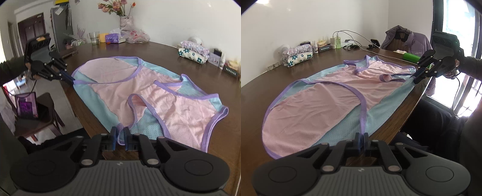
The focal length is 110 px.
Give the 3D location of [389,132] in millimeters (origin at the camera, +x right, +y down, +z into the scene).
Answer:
(48, 40, 184)

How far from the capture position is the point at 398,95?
265 millimetres

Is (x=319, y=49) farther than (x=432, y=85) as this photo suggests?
No

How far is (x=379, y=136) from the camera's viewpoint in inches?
7.03

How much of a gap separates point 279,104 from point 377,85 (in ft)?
0.878

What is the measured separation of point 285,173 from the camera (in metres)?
0.046

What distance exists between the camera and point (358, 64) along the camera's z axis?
0.431 meters

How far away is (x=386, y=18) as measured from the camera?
43.44 inches

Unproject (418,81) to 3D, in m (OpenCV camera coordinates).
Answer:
(0.163, -0.078, 0.288)

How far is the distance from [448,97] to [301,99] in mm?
1731

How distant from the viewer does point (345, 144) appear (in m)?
0.097

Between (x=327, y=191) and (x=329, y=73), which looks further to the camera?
(x=329, y=73)

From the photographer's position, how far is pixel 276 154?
0.135 meters

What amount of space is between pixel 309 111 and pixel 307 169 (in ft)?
0.608

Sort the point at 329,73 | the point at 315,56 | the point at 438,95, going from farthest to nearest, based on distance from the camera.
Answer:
the point at 438,95 > the point at 315,56 > the point at 329,73

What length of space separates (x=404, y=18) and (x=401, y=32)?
0.399 m

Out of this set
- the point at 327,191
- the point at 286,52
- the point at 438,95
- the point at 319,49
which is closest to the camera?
the point at 327,191

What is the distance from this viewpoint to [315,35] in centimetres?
68.0

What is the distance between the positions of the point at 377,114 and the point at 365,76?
0.524 feet

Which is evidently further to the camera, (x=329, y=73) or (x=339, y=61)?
(x=339, y=61)

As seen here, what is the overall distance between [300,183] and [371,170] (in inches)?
1.60

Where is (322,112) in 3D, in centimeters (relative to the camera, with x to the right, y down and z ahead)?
(-7.8, 0.6, 21.8)

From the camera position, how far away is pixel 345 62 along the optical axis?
406mm
